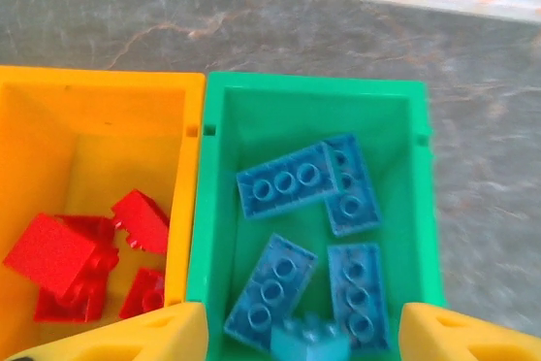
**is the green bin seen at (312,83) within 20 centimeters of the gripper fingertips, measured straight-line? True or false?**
True.

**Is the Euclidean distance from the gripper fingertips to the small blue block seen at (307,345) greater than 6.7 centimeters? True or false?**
True.

